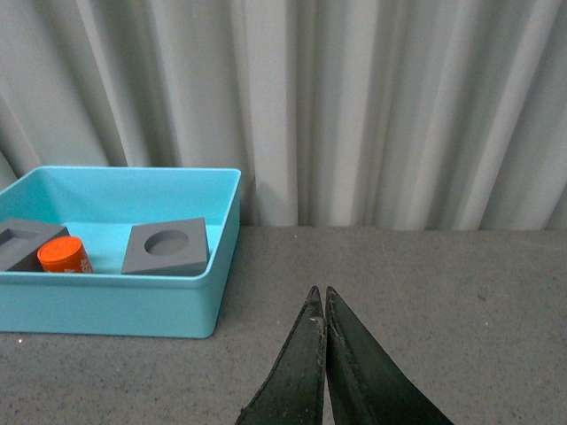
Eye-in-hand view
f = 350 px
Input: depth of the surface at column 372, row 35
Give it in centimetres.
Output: Depth: 42.5 cm.
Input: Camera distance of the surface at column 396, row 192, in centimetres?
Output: I'd estimate 58.8 cm.
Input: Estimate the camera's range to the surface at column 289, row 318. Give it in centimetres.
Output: Estimated at 42.0 cm.
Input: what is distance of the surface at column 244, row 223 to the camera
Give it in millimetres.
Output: Its depth is about 615 mm.
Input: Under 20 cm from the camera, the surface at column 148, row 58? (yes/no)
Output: No.
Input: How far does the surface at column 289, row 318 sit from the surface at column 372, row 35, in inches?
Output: Roughly 14.0 in.
